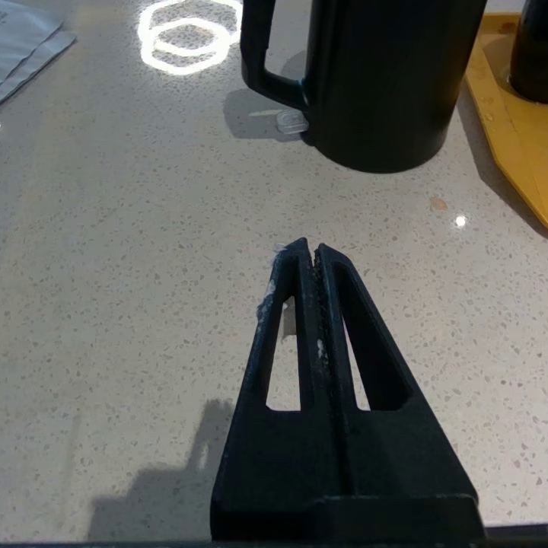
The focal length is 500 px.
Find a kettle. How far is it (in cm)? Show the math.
Pixel: (375, 93)
Endpoints: (248, 86), (460, 86)
Apparent size = 460 - 248 = 212 px
Real size: about 16.5 cm
Distance from the camera = focal length * real size / apparent size = 500 * 16.5 / 212 = 38.9 cm
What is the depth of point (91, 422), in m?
0.318
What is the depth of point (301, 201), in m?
0.413
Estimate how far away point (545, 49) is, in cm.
42.5
